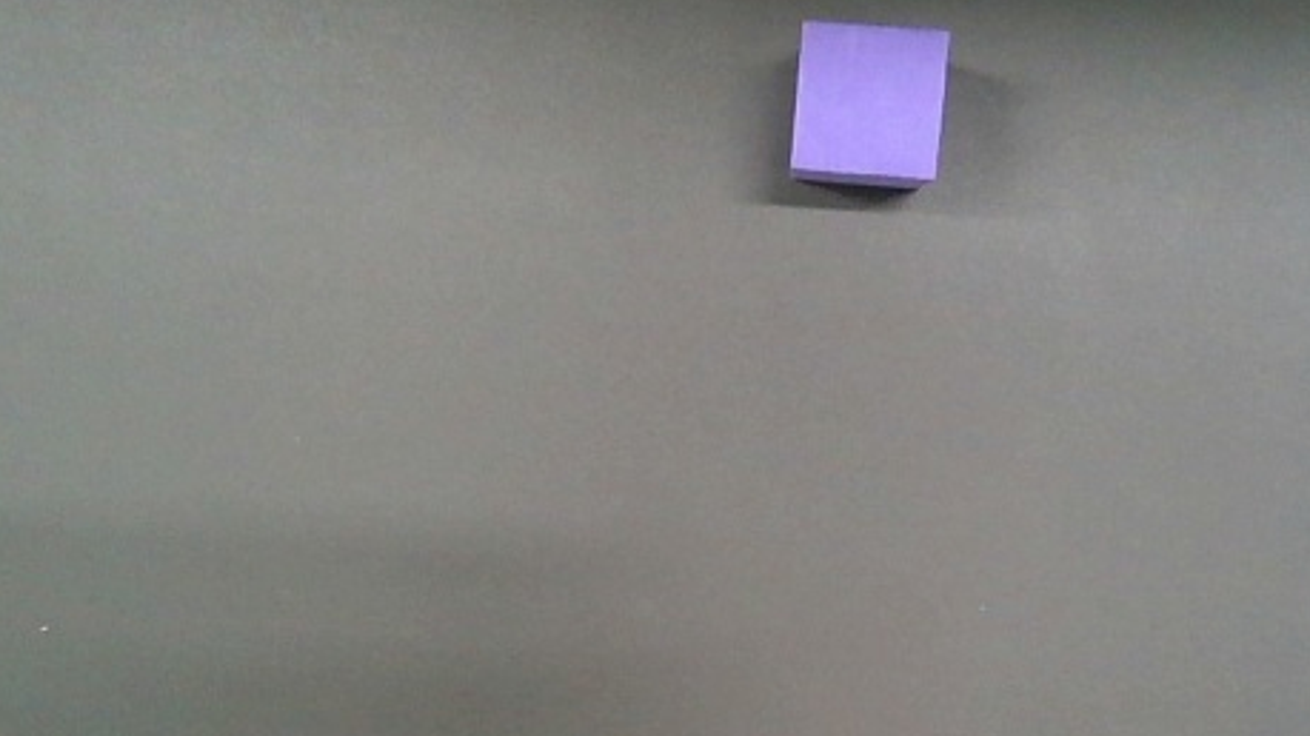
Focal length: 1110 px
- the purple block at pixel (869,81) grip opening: 2.4 inches
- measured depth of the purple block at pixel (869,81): 18.2 inches
